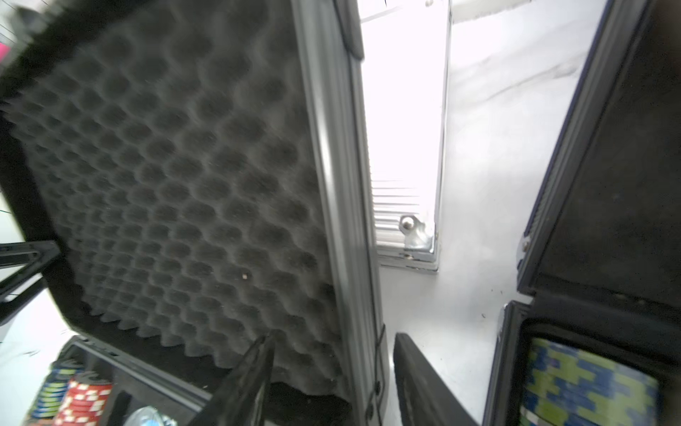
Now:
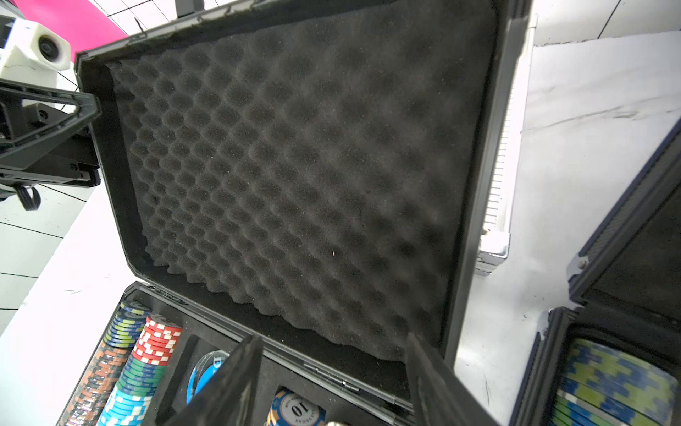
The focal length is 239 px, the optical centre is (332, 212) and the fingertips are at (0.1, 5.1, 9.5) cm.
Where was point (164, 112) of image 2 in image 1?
[59, 148]
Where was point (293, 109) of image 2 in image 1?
[163, 119]
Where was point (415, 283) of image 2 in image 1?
[323, 298]
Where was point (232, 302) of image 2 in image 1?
[160, 347]
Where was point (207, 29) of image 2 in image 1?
[53, 46]
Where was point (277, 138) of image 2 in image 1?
[160, 156]
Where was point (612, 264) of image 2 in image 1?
[550, 240]
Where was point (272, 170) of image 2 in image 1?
[163, 193]
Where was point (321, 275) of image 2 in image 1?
[236, 304]
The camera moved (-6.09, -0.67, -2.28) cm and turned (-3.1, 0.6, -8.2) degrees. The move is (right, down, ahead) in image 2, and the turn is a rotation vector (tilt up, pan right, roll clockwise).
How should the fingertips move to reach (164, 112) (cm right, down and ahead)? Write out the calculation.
Match in image 1: (59, 148)
Lens distortion: small
Without the rotation = (59, 148) rotated by (3.1, -0.6, 8.2) degrees = (61, 93)
Parallax in x = 61 - 164 = -103 px
Pixels from centre = 61 - 332 = -271 px
Depth = (focal length · move right - pixels from centre · move ahead) / parallax = (239 · (-6.09) - (-271) · (-2.28)) / (-103) = (-1455.51 - 617.88) / (-103) = -2073.39 / (-103) = 20.1 cm
Right of the camera ≈ -14.2 cm
Down from the camera ≈ -7.9 cm
Offset = (right, down, depth) - fingertips = (-14.2, -7.9, 20.1) - (0.1, 5.1, 9.5) = (-14.3, -13.0, 10.6) cm
Between the fingers? no
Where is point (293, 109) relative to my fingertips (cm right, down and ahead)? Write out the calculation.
Match in image 1: (163, 119)
Lens distortion: small
Without the rotation = (163, 119) rotated by (3.1, -0.6, 8.2) degrees = (171, 79)
Parallax in x = 171 - 293 = -122 px
Pixels from centre = 171 - 332 = -161 px
Depth = (focal length · move right - pixels from centre · move ahead) / parallax = (239 · (-6.09) - (-161) · (-2.28)) / (-122) = (-1455.51 - 367.08) / (-122) = -1822.59 / (-122) = 14.9 cm
Right of the camera ≈ -2.5 cm
Down from the camera ≈ -6.1 cm
Offset = (right, down, depth) - fingertips = (-2.5, -6.1, 14.9) - (0.1, 5.1, 9.5) = (-2.6, -11.2, 5.4) cm
Between the fingers? no
